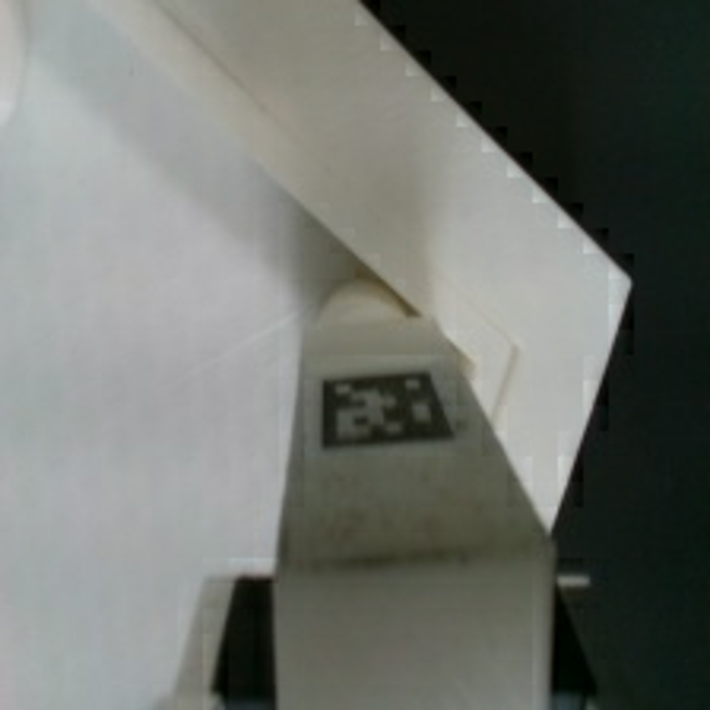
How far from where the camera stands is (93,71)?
12.6 centimetres

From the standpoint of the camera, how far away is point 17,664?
0.144m

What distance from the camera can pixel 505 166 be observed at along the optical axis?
0.361 feet

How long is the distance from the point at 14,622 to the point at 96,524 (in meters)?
0.030

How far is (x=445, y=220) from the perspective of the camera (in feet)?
0.363

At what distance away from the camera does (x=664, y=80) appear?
0.452ft

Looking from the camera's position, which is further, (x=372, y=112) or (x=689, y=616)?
(x=689, y=616)

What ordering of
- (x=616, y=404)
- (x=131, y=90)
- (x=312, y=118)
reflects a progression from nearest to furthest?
(x=312, y=118)
(x=131, y=90)
(x=616, y=404)

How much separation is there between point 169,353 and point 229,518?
31 millimetres

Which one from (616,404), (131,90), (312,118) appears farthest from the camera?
(616,404)

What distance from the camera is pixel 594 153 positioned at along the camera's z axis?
0.139m

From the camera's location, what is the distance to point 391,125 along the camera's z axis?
0.107 m

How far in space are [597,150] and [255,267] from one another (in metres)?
0.096

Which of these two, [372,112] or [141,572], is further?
[141,572]

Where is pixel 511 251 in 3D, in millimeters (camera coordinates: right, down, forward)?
(34, -12, 113)

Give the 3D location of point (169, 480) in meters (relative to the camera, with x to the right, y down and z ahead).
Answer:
(-0.053, 0.021, 0.140)

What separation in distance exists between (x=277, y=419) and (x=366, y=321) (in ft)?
0.121

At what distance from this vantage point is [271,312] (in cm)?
13.5

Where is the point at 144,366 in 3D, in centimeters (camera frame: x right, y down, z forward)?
(-5.8, 0.3, 13.6)

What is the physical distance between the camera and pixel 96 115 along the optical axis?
0.418 ft

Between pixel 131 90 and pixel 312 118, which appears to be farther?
pixel 131 90

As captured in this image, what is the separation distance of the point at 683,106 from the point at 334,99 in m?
0.101

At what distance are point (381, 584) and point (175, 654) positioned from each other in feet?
0.363
